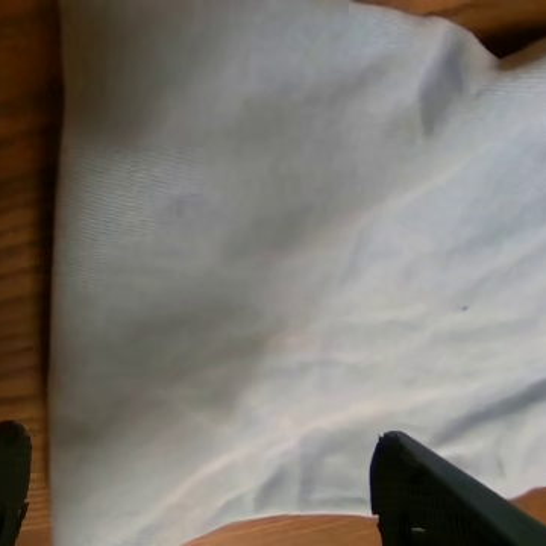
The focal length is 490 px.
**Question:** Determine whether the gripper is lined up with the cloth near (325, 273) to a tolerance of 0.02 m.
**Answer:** no

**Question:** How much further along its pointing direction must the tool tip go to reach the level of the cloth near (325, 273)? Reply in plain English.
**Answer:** Around 0.050 m to go.

